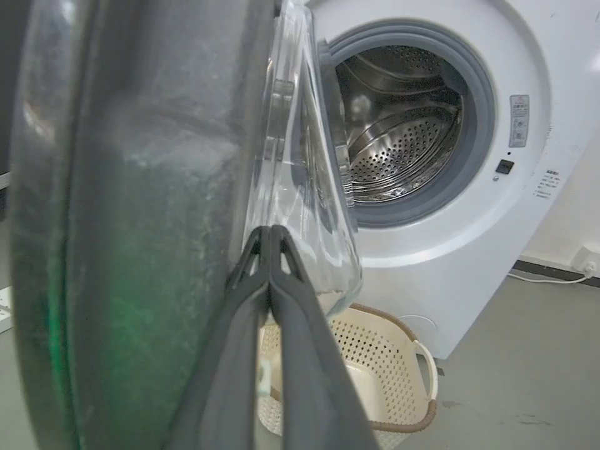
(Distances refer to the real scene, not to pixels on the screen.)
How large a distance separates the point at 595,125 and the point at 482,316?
2.128 ft

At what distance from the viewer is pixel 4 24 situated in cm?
65.5

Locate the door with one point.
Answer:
[142, 219]

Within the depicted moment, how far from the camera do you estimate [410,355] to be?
596 mm

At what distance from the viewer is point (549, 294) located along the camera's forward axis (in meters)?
1.13

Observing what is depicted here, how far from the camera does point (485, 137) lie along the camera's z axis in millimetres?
499

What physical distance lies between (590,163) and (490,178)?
0.79 metres

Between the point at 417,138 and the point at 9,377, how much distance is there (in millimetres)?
1070

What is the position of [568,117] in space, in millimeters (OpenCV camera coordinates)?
(398, -160, 458)

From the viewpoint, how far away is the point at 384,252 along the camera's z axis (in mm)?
622

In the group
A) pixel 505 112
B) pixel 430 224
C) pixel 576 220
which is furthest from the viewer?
pixel 576 220

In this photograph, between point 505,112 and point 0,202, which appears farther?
point 0,202

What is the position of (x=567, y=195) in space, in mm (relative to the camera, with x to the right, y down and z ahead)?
(908, -99, 1066)

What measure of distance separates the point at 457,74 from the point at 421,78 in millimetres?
364

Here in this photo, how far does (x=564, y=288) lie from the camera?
1.18 meters

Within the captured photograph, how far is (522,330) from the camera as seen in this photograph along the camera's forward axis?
929mm

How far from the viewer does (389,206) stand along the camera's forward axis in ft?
1.98

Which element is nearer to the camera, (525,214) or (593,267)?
(525,214)
